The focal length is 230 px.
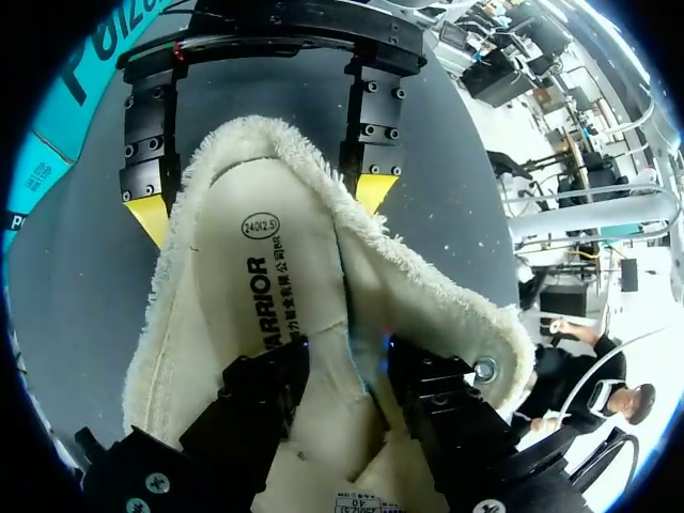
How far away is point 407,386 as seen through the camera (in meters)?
0.076

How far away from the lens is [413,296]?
0.085 metres

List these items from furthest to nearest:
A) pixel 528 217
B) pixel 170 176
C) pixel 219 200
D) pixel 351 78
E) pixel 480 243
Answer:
1. pixel 528 217
2. pixel 480 243
3. pixel 351 78
4. pixel 219 200
5. pixel 170 176

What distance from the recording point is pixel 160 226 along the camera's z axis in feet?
0.212

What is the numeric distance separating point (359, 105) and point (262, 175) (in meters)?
0.053

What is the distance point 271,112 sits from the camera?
0.118 m

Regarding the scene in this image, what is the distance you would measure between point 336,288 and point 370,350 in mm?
36

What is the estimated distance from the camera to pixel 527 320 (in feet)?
4.391

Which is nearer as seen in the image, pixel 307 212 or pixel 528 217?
pixel 307 212

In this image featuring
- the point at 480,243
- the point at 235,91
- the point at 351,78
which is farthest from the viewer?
the point at 480,243

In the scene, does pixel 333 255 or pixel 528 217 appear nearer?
pixel 333 255

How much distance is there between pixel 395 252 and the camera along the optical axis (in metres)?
0.084

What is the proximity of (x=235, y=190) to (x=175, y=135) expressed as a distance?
0.079 m

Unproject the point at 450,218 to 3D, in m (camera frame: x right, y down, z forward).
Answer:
(0.078, -0.034, 0.160)

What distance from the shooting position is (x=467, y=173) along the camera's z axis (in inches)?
6.76

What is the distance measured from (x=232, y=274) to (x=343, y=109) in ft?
0.433

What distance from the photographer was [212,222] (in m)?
0.088

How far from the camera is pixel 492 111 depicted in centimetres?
143.4

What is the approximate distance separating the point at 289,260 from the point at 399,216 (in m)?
0.080

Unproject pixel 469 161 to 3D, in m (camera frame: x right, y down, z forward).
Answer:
(0.113, -0.095, 0.175)

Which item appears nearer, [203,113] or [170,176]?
[170,176]

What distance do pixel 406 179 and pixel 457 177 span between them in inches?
2.24

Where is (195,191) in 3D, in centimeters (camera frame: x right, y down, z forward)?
(-6.1, -2.8, 7.2)
